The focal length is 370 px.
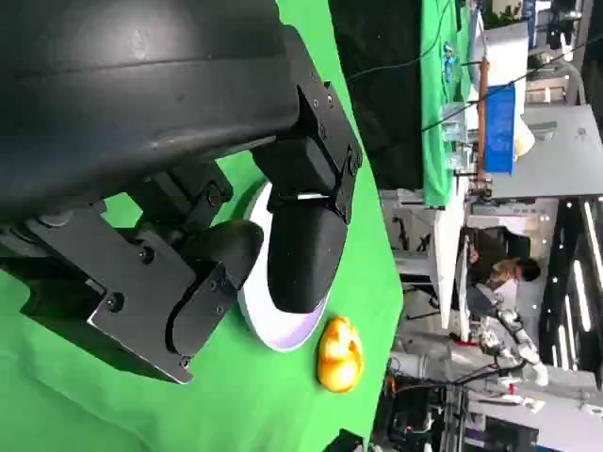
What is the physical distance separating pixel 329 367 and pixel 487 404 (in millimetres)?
2923

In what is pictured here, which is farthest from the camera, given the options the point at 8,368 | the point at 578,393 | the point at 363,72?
the point at 578,393

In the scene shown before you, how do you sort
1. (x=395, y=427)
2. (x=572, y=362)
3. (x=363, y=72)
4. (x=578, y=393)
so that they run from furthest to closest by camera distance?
(x=572, y=362), (x=395, y=427), (x=578, y=393), (x=363, y=72)

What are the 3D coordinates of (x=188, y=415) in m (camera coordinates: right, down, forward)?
(-0.097, 0.155, 0.302)

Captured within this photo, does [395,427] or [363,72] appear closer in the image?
[363,72]

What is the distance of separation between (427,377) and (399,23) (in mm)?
2531

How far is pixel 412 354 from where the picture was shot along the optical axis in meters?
2.779

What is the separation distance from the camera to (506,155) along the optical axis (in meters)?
1.019

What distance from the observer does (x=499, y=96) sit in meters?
0.967

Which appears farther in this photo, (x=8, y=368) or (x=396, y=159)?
(x=396, y=159)

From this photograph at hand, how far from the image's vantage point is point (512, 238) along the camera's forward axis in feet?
10.115

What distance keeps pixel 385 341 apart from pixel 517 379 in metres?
2.106

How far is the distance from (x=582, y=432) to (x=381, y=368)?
255.8 centimetres

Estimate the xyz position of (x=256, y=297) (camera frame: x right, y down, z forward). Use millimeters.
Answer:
(-50, 70, 373)

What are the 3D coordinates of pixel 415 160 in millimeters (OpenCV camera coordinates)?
(300, -185, 1021)

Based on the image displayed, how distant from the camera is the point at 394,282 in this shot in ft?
2.884

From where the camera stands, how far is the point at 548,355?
4295 mm

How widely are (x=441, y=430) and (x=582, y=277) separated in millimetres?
3099

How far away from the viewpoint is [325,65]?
0.527m

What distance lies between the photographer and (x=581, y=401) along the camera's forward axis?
232.0 centimetres

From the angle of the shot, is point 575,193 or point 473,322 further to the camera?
point 473,322

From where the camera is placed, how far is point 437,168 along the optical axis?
1009mm

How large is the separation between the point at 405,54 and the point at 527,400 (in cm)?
261.8
